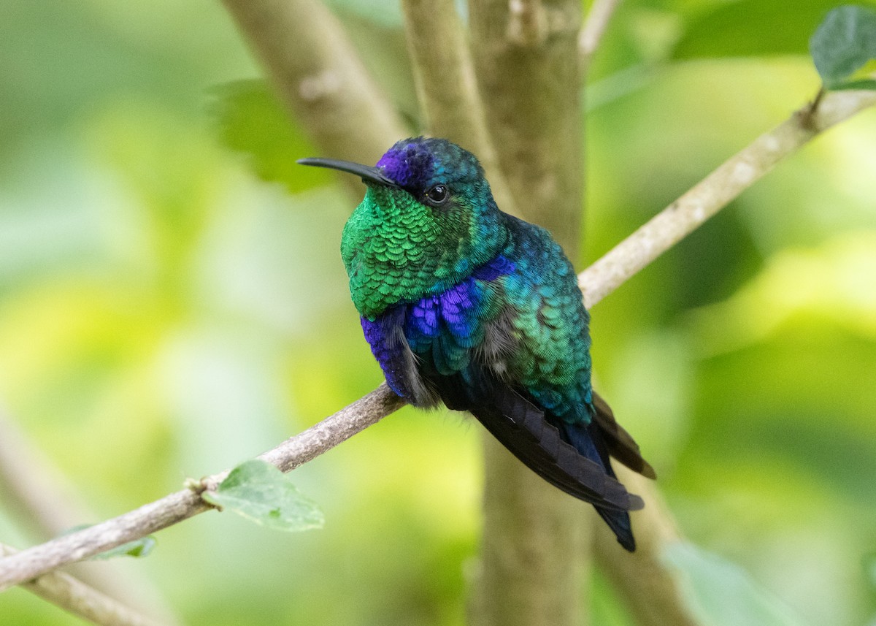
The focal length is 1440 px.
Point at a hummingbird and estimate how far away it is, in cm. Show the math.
Pixel: (483, 319)
Opposite edges: (347, 161), (634, 547)
Apparent span = sqrt((634 - 347)**2 + (547 - 161)**2) = 481 px
Physical span ~ 9.5 cm
Depth = focal length * physical span / apparent span = 1440 * 9.5 / 481 = 28.4 cm
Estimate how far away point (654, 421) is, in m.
0.401
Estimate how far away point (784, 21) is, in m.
0.326
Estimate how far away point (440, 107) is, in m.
0.290
